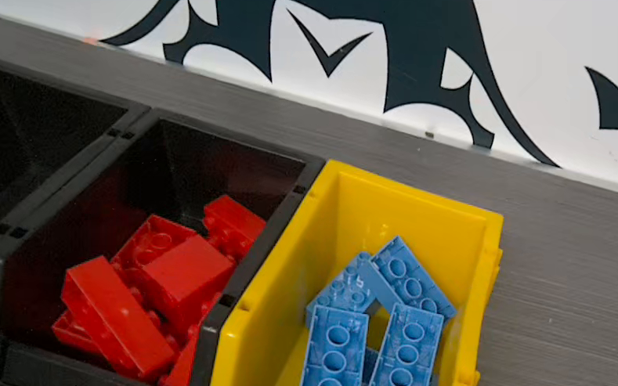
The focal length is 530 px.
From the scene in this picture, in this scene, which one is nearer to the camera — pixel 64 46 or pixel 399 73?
pixel 399 73

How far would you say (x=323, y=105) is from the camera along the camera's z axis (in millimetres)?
608

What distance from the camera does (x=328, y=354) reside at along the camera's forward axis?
28.2 centimetres

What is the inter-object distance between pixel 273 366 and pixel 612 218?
0.336 m

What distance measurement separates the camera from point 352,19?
0.552 metres

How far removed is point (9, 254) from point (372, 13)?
0.369 m

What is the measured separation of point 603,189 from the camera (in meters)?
0.472

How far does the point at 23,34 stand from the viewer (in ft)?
2.106

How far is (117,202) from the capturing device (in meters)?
0.365

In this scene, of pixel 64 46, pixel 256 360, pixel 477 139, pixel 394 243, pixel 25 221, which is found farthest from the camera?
pixel 64 46

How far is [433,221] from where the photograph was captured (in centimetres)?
33.5

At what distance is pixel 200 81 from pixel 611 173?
0.426 m

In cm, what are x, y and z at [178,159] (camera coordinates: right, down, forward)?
(-8.3, -1.7, 40.2)

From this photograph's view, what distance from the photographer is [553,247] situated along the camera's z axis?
1.369ft

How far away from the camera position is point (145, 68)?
23.63 inches

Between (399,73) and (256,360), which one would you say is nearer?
(256,360)

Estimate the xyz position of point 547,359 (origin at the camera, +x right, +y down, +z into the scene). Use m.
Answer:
(0.166, 0.108, 0.333)

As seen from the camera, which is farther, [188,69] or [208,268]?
[188,69]

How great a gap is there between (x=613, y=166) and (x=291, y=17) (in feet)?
1.165

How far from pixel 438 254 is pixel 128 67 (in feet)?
1.272

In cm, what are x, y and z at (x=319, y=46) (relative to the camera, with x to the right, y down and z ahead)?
(1.7, -13.4, 58.1)

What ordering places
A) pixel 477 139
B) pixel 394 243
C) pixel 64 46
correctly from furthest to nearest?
pixel 64 46 > pixel 477 139 > pixel 394 243

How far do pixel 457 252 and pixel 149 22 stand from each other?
17.48 inches
